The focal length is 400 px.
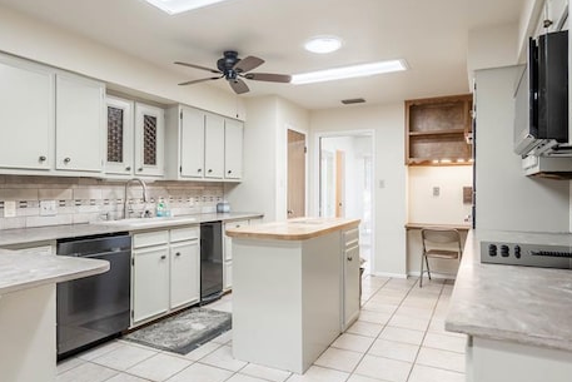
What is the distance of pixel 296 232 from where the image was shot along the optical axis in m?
2.64

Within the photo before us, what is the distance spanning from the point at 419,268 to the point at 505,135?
2984 mm

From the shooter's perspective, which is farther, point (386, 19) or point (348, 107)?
point (348, 107)

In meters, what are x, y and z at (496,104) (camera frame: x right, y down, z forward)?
(1.56, -0.64, 2.99)

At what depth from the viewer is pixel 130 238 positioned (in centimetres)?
317

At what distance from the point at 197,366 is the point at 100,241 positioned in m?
1.15

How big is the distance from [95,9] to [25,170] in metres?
1.22

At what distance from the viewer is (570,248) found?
2.04 metres

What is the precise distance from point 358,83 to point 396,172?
1.54 meters

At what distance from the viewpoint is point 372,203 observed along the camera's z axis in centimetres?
563

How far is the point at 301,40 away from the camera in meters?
3.25

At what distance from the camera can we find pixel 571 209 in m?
2.79

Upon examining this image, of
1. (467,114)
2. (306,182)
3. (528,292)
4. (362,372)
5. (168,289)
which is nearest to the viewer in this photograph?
(528,292)

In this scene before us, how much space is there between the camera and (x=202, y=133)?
4.49 metres

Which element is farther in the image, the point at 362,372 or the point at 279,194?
the point at 279,194

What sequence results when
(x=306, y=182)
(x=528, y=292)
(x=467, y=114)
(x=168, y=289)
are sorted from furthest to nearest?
1. (x=306, y=182)
2. (x=467, y=114)
3. (x=168, y=289)
4. (x=528, y=292)

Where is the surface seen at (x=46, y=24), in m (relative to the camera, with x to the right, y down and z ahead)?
(-1.74, -1.21, 2.86)

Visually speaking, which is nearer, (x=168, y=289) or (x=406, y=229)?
(x=168, y=289)

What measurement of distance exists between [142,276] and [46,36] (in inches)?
77.1

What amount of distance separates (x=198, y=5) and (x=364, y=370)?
8.71ft

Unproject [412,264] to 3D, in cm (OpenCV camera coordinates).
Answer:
(175, 103, 553)

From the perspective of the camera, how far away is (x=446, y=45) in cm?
337

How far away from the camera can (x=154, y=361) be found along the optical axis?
8.89ft
